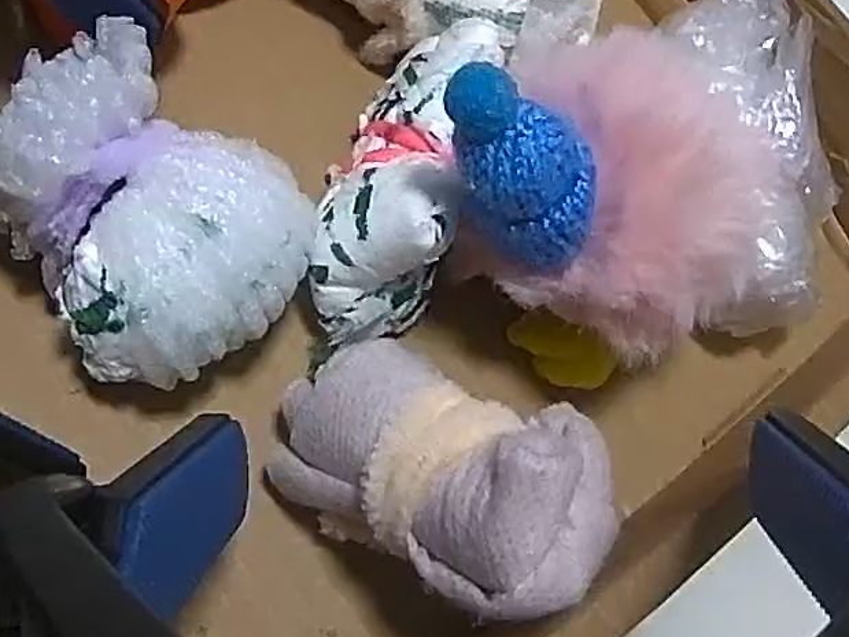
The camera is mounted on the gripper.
how far away is the blue knitted hat seen at 523,159 from the camera in this shot
Tell me briefly.
Around 16.9 cm.
The blue knitted hat seen at 523,159: how wide? Tell me briefly.
Close to 2.2 cm.
